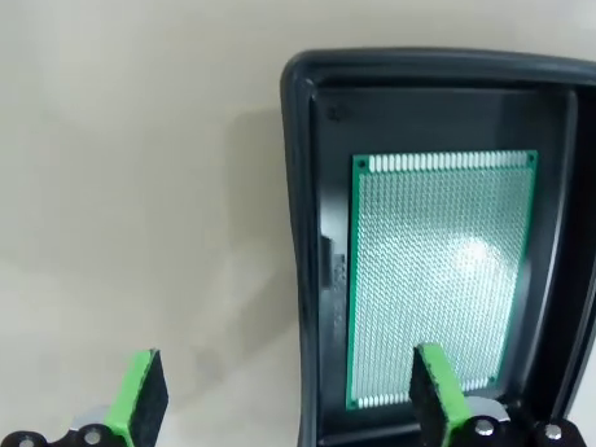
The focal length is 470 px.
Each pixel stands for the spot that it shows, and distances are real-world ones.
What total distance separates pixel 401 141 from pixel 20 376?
19.8 centimetres

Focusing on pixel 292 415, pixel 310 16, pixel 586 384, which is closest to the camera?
pixel 310 16

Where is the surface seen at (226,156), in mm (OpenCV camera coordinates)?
(-25, -24, 162)

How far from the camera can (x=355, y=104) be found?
159 millimetres

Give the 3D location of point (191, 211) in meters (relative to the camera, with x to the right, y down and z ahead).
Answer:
(-0.039, -0.004, 0.167)

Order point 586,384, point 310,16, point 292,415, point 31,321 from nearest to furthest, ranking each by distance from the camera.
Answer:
point 310,16, point 31,321, point 292,415, point 586,384

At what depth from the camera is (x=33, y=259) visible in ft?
0.545

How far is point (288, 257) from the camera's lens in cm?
17.9

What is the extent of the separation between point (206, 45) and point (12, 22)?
0.073 meters

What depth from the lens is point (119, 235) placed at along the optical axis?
0.548 ft

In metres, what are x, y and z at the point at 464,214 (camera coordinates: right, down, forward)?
(0.067, -0.003, 0.180)

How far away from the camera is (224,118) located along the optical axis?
157mm

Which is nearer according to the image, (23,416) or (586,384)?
(23,416)

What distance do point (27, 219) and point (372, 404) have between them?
0.173m

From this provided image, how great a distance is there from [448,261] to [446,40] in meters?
0.089

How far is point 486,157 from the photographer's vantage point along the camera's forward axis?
6.81 inches

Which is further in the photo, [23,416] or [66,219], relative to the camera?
[23,416]

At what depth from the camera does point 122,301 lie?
177mm

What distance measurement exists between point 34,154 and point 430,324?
6.97 inches

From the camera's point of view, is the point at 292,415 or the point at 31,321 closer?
the point at 31,321

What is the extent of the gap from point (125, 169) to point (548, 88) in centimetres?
16.3

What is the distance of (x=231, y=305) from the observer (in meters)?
0.183

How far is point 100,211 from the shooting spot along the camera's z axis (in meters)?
0.163
